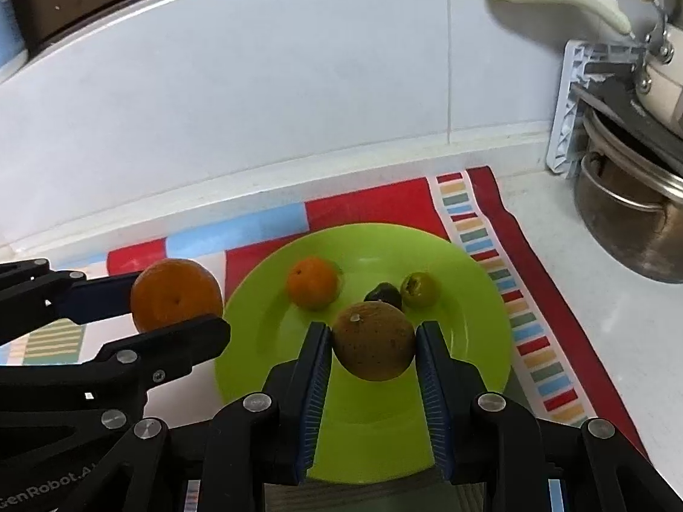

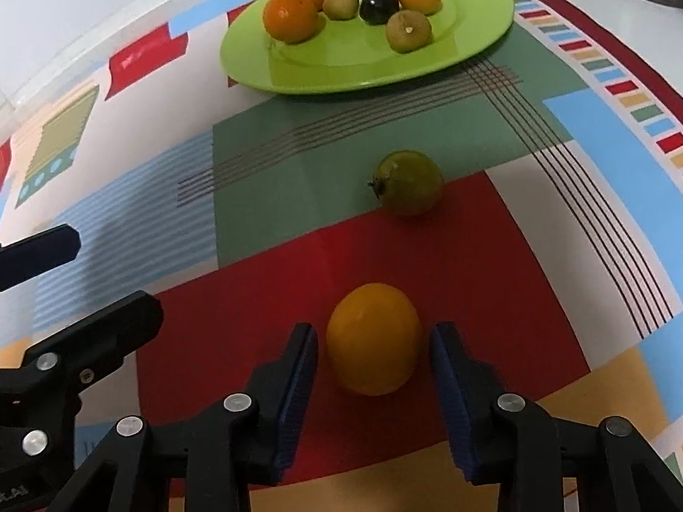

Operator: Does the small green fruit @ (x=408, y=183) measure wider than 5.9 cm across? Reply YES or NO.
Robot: NO
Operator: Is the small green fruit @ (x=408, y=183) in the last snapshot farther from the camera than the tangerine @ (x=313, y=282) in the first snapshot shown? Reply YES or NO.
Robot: NO
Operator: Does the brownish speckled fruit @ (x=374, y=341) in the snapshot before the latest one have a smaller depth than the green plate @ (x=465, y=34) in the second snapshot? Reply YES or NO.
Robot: YES
